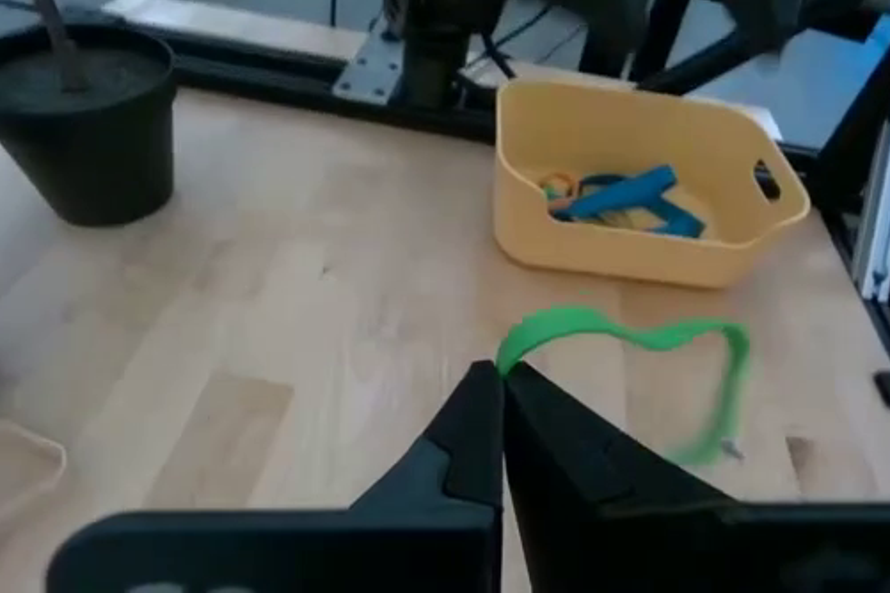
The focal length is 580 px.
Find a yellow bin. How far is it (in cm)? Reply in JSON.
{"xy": [576, 130], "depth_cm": 46.0}
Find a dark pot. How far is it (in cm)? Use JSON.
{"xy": [87, 146], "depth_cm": 33.7}
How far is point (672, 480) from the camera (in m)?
0.062
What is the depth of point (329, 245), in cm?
40.5
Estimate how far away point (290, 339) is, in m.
0.344
